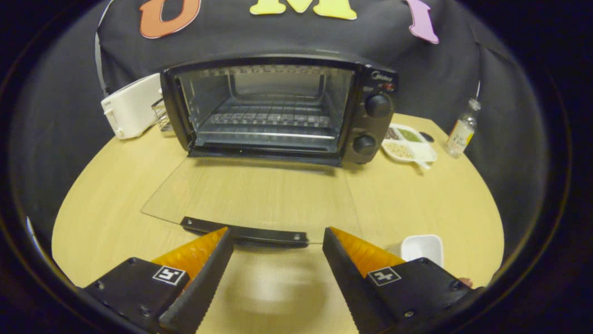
> At what distance from the camera does the toaster oven at (279, 108) appear?
39.4 cm
> what is distance of the spot at (129, 147) to the camera
34.5 cm
> How far off is the spot at (252, 84) from whoever took this picture?
42.9 cm
> How much distance separates the camera from the spot at (180, 110)?
23.8 cm
> Determine whether the spot at (187, 213) is positioned at a distance of less than 10 cm from the camera. True or false?
false
> Estimate how far the spot at (187, 213) lies from the toaster oven at (279, 108) in the physical scene.
31.4 cm
> How much distance lies between the spot at (421, 140) and the spot at (129, 147), point to point?
81.4 cm
> How far is the spot at (189, 268) located from the spot at (327, 179)?
25.5 cm
